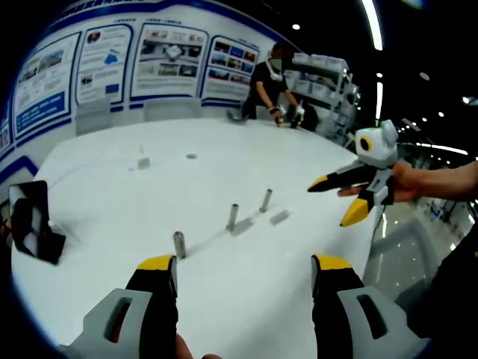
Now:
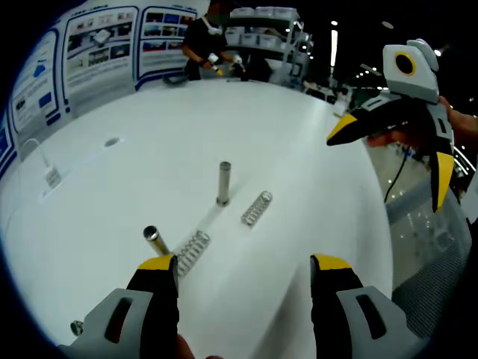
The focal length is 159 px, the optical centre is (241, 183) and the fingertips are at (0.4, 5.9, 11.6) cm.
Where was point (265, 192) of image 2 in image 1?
[287, 210]
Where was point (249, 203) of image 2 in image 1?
[275, 213]
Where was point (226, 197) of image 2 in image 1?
[265, 208]
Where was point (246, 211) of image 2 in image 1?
[272, 217]
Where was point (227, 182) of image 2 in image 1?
[268, 201]
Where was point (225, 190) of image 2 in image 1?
[265, 204]
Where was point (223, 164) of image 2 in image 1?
[268, 190]
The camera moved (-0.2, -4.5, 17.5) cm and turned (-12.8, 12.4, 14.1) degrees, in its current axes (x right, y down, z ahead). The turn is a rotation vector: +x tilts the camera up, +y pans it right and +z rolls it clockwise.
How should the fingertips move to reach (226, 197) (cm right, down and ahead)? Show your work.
Same point in image 1: (265, 208)
Lens distortion: small
With the camera's turn undone = (265, 208) rotated by (12.8, -12.4, -14.1) degrees = (231, 170)
Parallax in y = 170 − 197 = -27 px
Pixels from centre = 170 − 183 = -13 px
Depth = (focal length × move down − pixels from centre × move ahead) ÷ parallax = (159 × (-4.5) − (-13) × 17.5) ÷ (-27) = (-715.5 − (-227.5)) ÷ (-27) = -488 ÷ (-27) = 18.1 cm
Right of the camera = (x − centre x) × depth ÷ focal length = (226 − 241) × 18.1 ÷ 159 = -1.7 cm
Down from the camera = (y − centre y) × depth ÷ focal length = (197 − 183) × 18.1 ÷ 159 = 1.6 cm
Offset = (right, down, depth) − fingertips = (-1.7, 1.6, 18.1) − (0.4, 5.9, 11.6) = (-2.1, -4.3, 6.5) cm
Would the fingertips close on that exact spot? no
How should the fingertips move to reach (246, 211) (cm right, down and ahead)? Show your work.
Same point in image 1: (272, 217)
Lens distortion: small
With the camera's turn undone = (272, 217) rotated by (12.8, -12.4, -14.1) degrees = (240, 177)
Parallax in y = 177 − 211 = -34 px
Pixels from centre = 177 − 183 = -6 px
Depth = (focal length × move down − pixels from centre × move ahead) ÷ parallax = (159 × (-4.5) − (-6) × 17.5) ÷ (-34) = (-715.5 − (-105)) ÷ (-34) = -610.5 ÷ (-34) = 18.0 cm
Right of the camera = (x − centre x) × depth ÷ focal length = (246 − 241) × 18.0 ÷ 159 = 0.6 cm
Down from the camera = (y − centre y) × depth ÷ focal length = (211 − 183) × 18.0 ÷ 159 = 3.2 cm
Offset = (right, down, depth) − fingertips = (0.6, 3.2, 18.0) − (0.4, 5.9, 11.6) = (0.2, -2.7, 6.4) cm
Would the fingertips close on that exact spot? no
